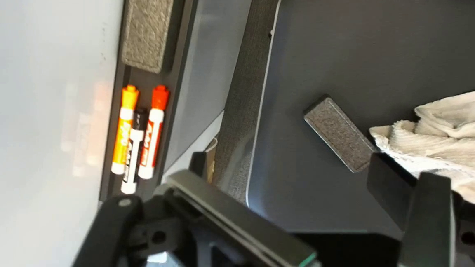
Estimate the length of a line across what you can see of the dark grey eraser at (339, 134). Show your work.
Actual size ~ 5.0 cm
Opposite edges: (327, 146), (353, 123)
Size in the image = sqrt((353 - 327)**2 + (146 - 123)**2) = 35 px
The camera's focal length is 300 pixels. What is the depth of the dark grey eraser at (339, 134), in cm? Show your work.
Distance = focal length * actual size / size in the image = 300 * 5.0 / 35 = 42.9 cm
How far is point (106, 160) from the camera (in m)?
0.402
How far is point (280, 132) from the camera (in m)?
0.519
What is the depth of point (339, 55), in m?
0.464
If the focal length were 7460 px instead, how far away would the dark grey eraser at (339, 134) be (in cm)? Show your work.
Distance = focal length * actual size / size in the image = 7460 * 5.0 / 35 = 1065.7 cm
